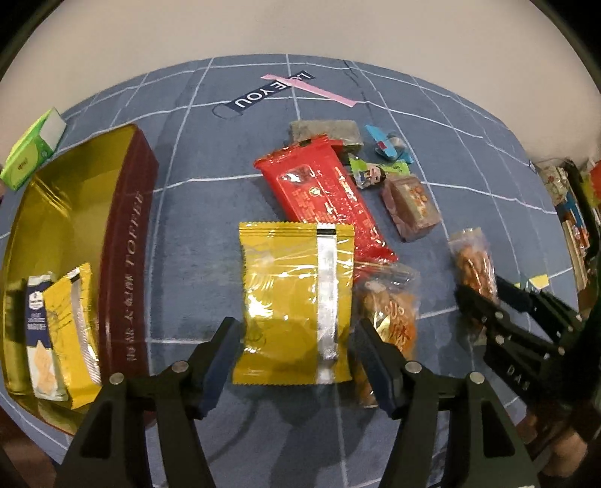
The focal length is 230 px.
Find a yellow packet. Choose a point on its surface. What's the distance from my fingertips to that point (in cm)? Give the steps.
Where the fingertips would meet: pixel (296, 318), depth: about 13.1 cm
Yellow packet: pixel (297, 282), depth: about 13.3 cm
Forward = object depth - fingertip depth = 13.3 - 13.1 = 0.2 cm
Right of the fingertips: about 0.1 cm
Down from the fingertips: about -2.1 cm
Distance = sqrt(forward^2 + right^2 + down^2) = sqrt(0.2^2 + 0.1^2 + (-2.1)^2) = 2.1 cm
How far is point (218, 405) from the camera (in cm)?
11.9
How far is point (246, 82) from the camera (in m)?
0.234
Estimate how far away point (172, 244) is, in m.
0.153
